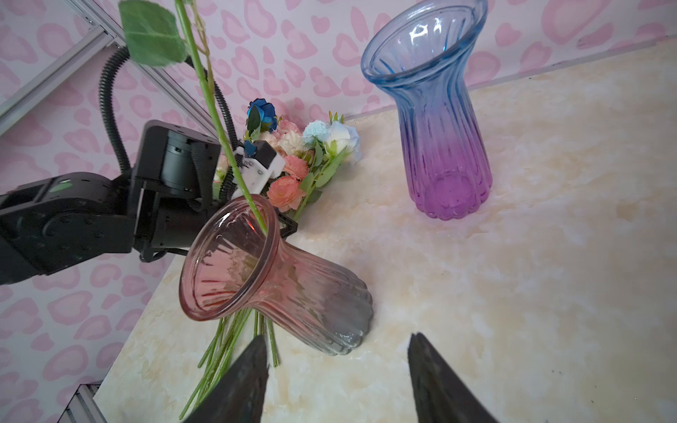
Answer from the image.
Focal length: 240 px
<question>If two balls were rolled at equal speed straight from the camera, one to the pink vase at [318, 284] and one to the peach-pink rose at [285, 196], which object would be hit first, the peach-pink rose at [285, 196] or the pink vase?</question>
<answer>the pink vase</answer>
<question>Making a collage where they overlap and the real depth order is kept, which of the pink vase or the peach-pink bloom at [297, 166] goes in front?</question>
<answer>the pink vase</answer>
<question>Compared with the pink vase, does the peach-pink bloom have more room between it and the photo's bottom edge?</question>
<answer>yes</answer>
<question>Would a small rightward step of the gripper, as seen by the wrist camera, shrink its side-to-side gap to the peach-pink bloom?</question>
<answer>no</answer>
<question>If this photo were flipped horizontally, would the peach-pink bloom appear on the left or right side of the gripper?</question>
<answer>right</answer>
